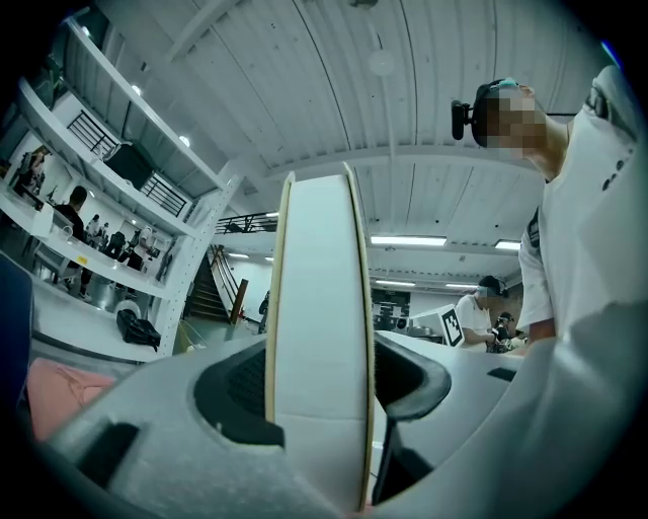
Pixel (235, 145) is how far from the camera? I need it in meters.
The distance between the lens and pixel (235, 145) is 1.554 m.
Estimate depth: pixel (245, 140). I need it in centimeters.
Pixel (245, 140) appears at a camera distance of 156.3 cm.
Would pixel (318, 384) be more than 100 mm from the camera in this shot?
Nope
